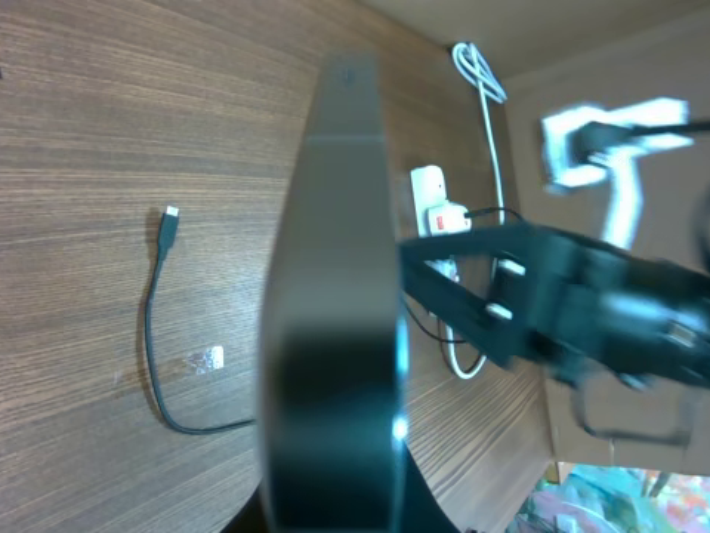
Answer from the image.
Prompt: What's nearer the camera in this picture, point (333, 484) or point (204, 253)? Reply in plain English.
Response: That's point (333, 484).

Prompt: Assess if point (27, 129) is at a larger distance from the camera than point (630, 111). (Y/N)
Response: Y

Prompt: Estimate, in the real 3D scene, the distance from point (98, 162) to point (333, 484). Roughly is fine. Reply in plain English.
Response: Straight line: 338 mm.

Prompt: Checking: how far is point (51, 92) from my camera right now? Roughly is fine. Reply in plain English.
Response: Close to 306 mm.

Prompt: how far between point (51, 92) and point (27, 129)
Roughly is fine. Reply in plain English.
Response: Somewhere around 31 mm.

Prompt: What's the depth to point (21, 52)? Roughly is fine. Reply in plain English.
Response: 295 mm, roughly.

